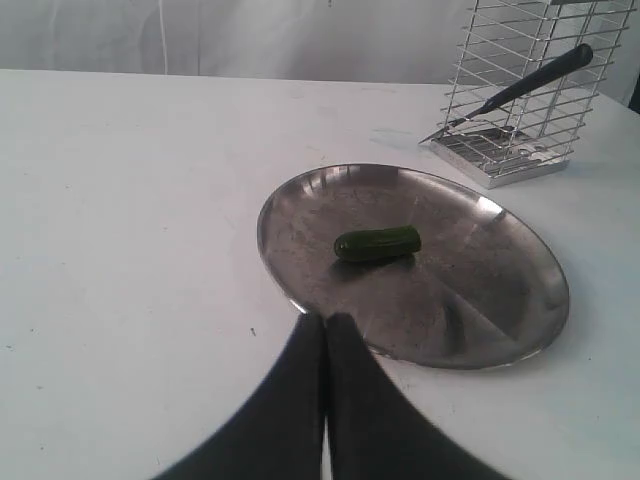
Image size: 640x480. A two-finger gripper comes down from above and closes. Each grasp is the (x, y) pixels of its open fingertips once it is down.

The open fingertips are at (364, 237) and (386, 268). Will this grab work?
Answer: Yes

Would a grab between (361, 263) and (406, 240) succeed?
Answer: No

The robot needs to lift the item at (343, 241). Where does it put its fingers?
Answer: [[370, 228], [388, 279]]

